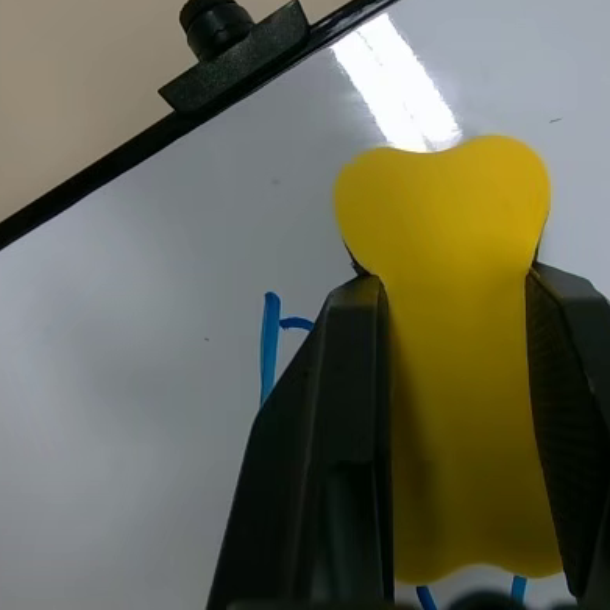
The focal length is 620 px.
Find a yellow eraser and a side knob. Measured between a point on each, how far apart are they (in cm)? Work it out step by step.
Yellow eraser: at (446, 329), depth ≈ 9.6 cm
Side knob: at (223, 16), depth ≈ 10.7 cm
Offset across the image ≈ 6.5 cm
Depth offset = 10.7 − 9.6 = 1.1 cm
Straight-line distance = √(offset across the image² + depth offset²) = √(6.5² + 1.1²) = 6.6 cm
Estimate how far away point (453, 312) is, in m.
0.097
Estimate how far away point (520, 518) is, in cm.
9.1
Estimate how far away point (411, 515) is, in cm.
9.2
